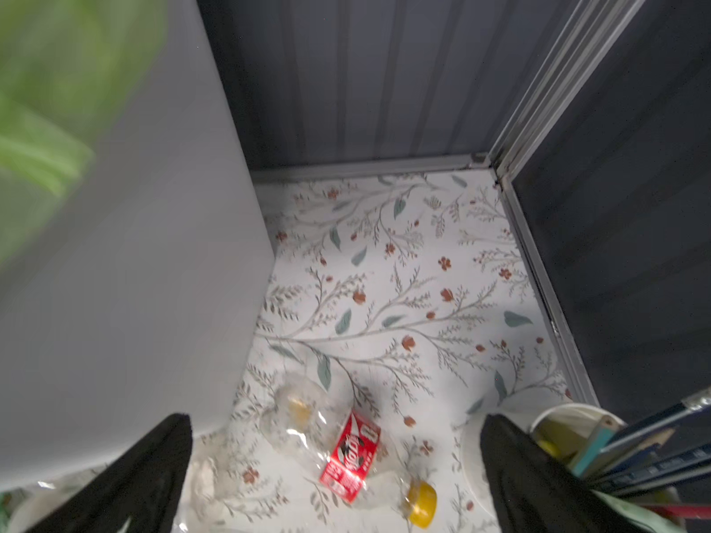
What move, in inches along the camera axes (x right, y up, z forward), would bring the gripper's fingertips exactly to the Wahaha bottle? (-0.8, -4.4, 8.2)
